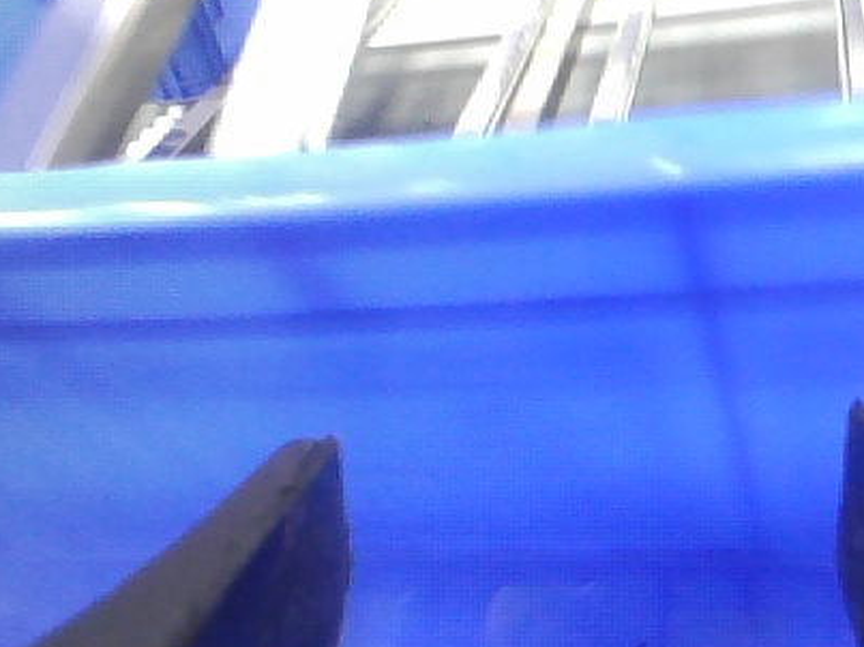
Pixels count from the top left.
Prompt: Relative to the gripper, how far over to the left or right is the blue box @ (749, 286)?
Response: 2.8 cm right

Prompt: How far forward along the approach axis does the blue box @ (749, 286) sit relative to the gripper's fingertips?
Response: About 6.5 cm

